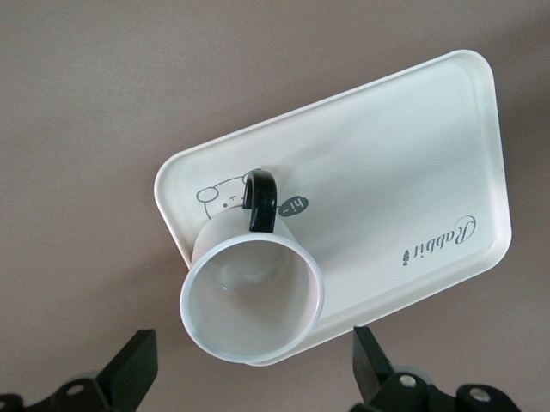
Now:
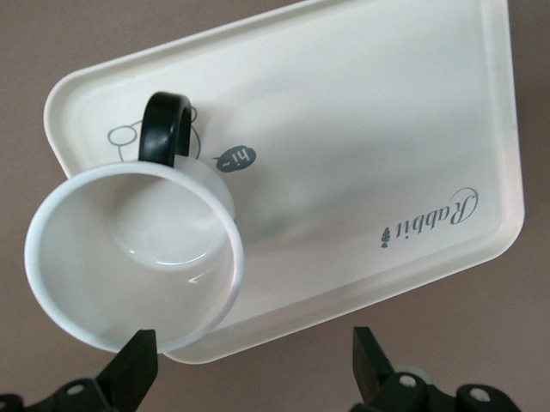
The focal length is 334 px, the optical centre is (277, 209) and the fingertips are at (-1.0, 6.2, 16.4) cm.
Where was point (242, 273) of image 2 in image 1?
[322, 299]
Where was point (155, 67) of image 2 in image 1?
[234, 142]
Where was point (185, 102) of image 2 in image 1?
[273, 180]
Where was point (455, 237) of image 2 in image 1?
[459, 253]
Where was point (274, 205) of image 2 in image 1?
[321, 239]
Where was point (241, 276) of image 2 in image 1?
[321, 301]
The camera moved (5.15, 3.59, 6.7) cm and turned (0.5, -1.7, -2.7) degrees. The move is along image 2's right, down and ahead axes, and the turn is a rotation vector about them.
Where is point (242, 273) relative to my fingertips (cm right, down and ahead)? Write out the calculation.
Match in image 1: (322, 299)
Lens distortion: small
Without the rotation = (322, 299) rotated by (-0.5, 1.7, 2.7) degrees = (328, 305)
Disparity in x = 328 − 242 = 86 px
Pixels from centre = 328 − 277 = 51 px
Depth = (focal length × move right − pixels from centre × move ahead) ÷ disparity = (334 × 5.15 − 51 × 6.7) ÷ 86 = (1720.1 − 341.7) ÷ 86 = 1378.4 ÷ 86 = 16.0 cm
Right of the camera = (x − centre x) × depth ÷ focal length = (242 − 277) × 16.0 ÷ 334 = -1.7 cm
Down from the camera = (y − centre y) × depth ÷ focal length = (273 − 209) × 16.0 ÷ 334 = 3.1 cm
From the fingertips = (right, down, depth) − fingertips = (-1.7, 3.1, 16.0) − (-1.0, 6.2, 16.4) = (-0.7, -3.1, -0.4) cm
Would the fingertips close on that exact spot? no
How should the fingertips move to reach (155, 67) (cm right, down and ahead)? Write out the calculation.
Match in image 1: (234, 142)
Lens distortion: small
Without the rotation = (234, 142) rotated by (-0.5, 1.7, 2.7) degrees = (247, 144)
Disparity in x = 247 − 155 = 92 px
Pixels from centre = 247 − 277 = -30 px
Depth = (focal length × move right − pixels from centre × move ahead) ÷ disparity = (334 × 5.15 − (-30) × 6.7) ÷ 92 = (1720.1 − (-201)) ÷ 92 = 1921.1 ÷ 92 = 20.9 cm
Right of the camera = (x − centre x) × depth ÷ focal length = (155 − 277) × 20.9 ÷ 334 = -7.6 cm
Down from the camera = (y − centre y) × depth ÷ focal length = (67 − 209) × 20.9 ÷ 334 = -8.9 cm
From the fingertips = (right, down, depth) − fingertips = (-7.6, -8.9, 20.9) − (-1.0, 6.2, 16.4) = (-6.6, -15.1, 4.5) cm
Would the fingertips close on that exact spot? no
